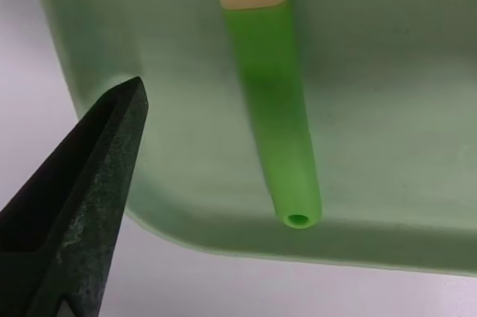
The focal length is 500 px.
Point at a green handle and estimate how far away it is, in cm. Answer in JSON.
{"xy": [261, 27], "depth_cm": 10.8}
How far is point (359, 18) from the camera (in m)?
0.120
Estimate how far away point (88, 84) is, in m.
0.134
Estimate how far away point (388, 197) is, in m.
0.156
